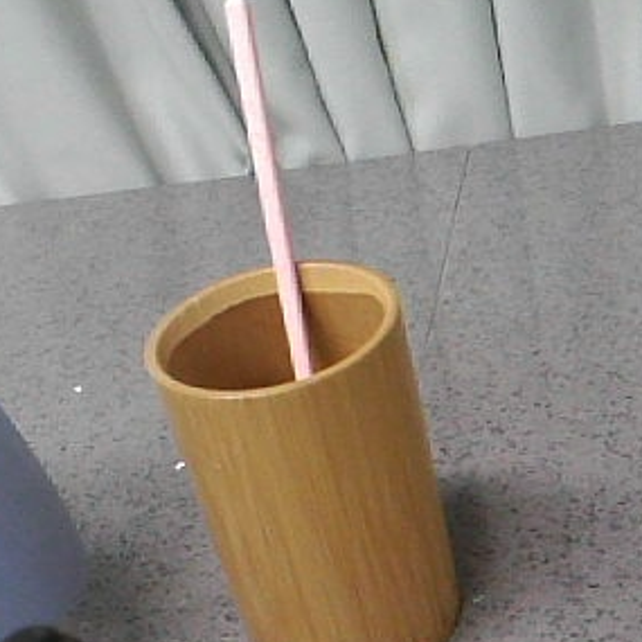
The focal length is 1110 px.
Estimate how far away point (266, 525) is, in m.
0.344
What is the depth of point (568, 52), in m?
0.733
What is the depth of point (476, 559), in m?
0.432
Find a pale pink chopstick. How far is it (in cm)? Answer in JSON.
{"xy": [237, 14], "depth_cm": 36.2}
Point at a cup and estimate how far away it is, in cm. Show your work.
Position in the image: (314, 476)
Edges: (207, 519), (427, 437)
Size in pixels = √((427 − 207)² + (519 − 437)²) = 235 px
Physical size ≈ 7.6 cm
Depth = focal length × physical size / size in pixels = 1110 × 7.6 / 235 = 35.9 cm
